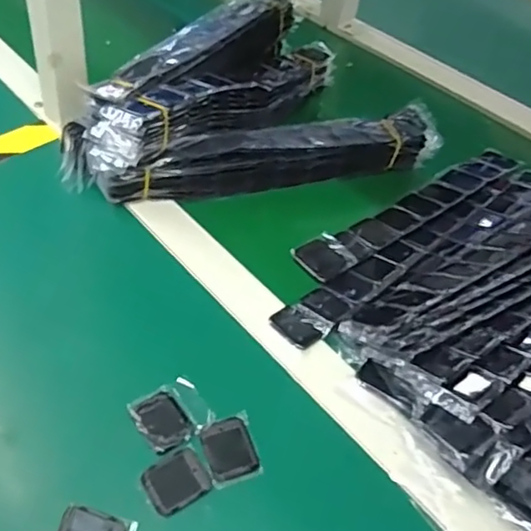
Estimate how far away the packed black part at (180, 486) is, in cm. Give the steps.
Edge pixels: (148, 497), (202, 463)
Physical span ≈ 4.2 cm
Span in pixels = sqrt((202 - 148)^2 + (497 - 463)^2) = 64 px
Focal length ≈ 590 px
Distance from the camera = focal length * physical span / span in pixels = 590 * 4.2 / 64 = 38.7 cm
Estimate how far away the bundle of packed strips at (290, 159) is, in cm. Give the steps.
Edge pixels: (99, 183), (438, 131)
Physical span ≈ 34.7 cm
Span in pixels = sqrt((438 - 99)^2 + (183 - 131)^2) = 343 px
Distance from the camera = focal length * physical span / span in pixels = 590 * 34.7 / 343 = 59.7 cm
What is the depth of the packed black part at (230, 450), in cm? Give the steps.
Edge pixels: (218, 419), (240, 479)
Physical span ≈ 4.3 cm
Span in pixels = sqrt((240 - 218)^2 + (479 - 419)^2) = 64 px
Distance from the camera = focal length * physical span / span in pixels = 590 * 4.3 / 64 = 39.6 cm
